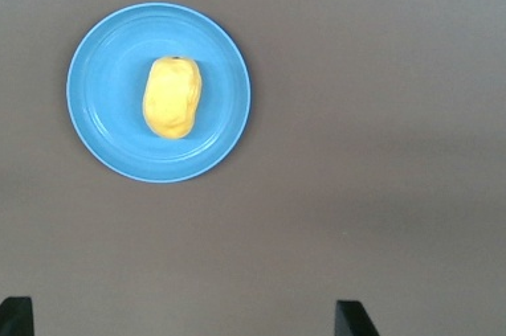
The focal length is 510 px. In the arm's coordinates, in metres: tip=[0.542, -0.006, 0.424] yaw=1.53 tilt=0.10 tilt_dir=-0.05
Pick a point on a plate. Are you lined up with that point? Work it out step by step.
Plate: at (115, 56)
Where the gripper would land: (209, 98)
Offset right in the image ≈ -0.103 m
Offset up in the image ≈ 0.048 m
Image right, in the arm's axes = (cos(yaw), sin(yaw)) = (cos(1.53), sin(1.53)) = (0.041, 0.999)
Image up, in the arm's axes = (-sin(yaw), cos(yaw)) = (-0.999, 0.041)
Move = offset right × image right + offset up × image up = -0.103 × (0.041, 0.999) + 0.048 × (-0.999, 0.041) = (-0.052, -0.101) m
New position = tip + move = (0.542, -0.006) + (-0.052, -0.101) = (0.490, -0.107) m
Distance to move = √((-0.052)² + (-0.101)²) = 0.114 m
Lined up (within 0.02 m)? 0.114 ≥ 0.02, so no
